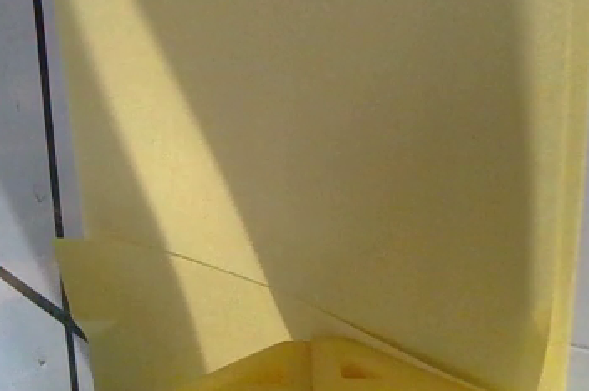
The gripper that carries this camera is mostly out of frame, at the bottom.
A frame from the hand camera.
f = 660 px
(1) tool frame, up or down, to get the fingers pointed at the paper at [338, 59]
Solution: up
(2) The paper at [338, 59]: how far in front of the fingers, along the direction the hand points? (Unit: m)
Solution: roughly 0.010 m
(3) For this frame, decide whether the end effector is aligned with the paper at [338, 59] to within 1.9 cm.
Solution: no
